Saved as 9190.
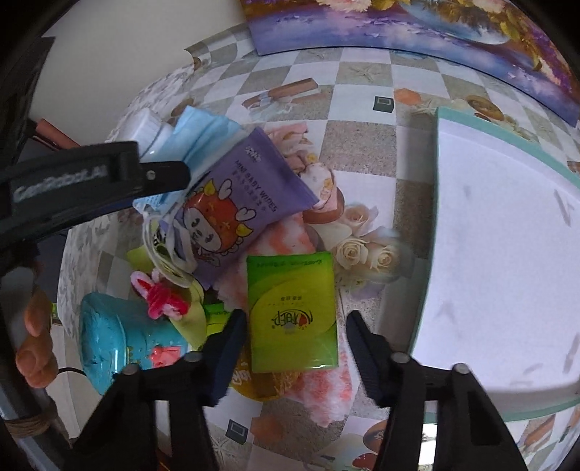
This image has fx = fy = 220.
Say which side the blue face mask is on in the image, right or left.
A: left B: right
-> A
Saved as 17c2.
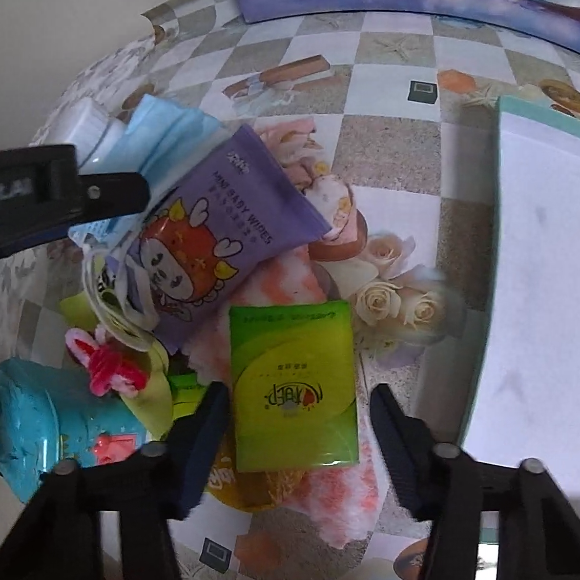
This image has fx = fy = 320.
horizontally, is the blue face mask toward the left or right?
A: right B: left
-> B
